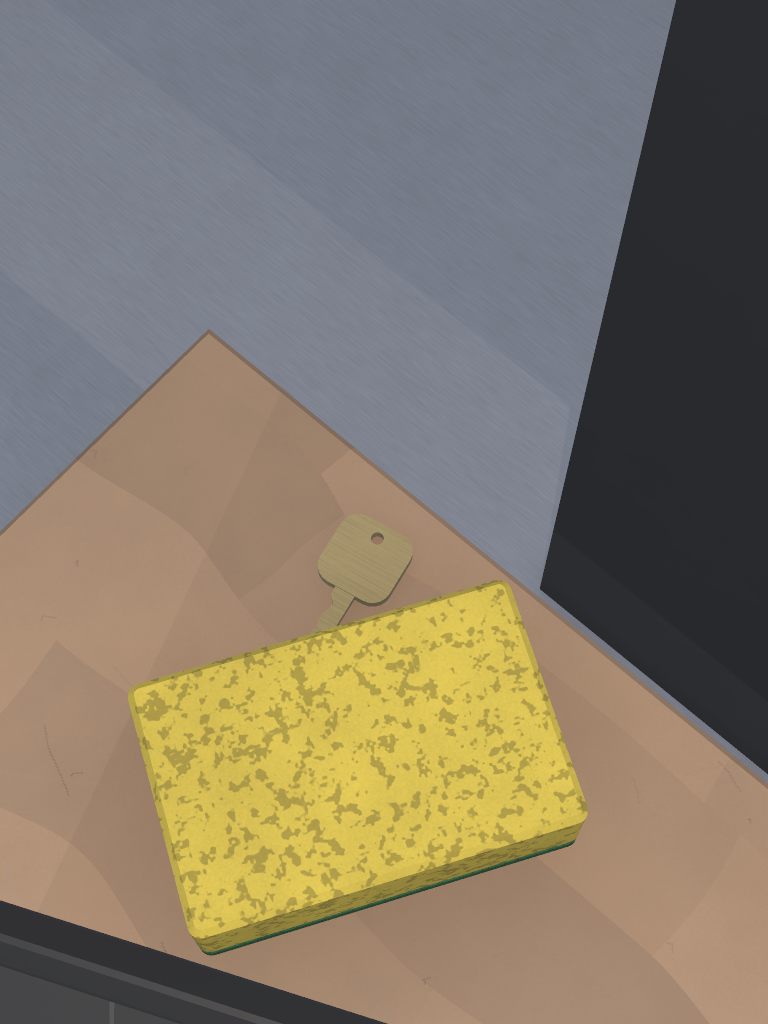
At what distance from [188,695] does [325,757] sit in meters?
0.043

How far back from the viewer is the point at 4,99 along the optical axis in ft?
5.582

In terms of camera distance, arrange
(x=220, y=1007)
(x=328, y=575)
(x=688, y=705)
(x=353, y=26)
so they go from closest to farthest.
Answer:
(x=220, y=1007), (x=328, y=575), (x=688, y=705), (x=353, y=26)

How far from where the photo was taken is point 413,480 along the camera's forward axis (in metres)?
1.557

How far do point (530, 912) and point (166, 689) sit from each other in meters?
0.123

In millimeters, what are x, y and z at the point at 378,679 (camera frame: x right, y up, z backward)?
(-2, -47, -513)

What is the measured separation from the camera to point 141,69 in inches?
67.44

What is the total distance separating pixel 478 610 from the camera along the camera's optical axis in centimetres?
52.0

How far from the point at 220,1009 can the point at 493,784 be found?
183 millimetres

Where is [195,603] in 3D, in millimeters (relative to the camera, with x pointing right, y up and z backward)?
(-58, -28, -559)

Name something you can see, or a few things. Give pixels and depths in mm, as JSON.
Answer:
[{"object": "sponge", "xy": [355, 766], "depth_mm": 504}]

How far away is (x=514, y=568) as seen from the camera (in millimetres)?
1527

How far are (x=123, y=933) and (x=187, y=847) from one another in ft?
0.149

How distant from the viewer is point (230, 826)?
49.8 centimetres

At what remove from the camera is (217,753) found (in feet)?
1.657

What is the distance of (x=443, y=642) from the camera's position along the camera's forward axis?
1.696 feet

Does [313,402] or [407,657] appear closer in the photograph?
[407,657]

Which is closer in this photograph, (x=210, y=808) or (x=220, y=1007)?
(x=220, y=1007)
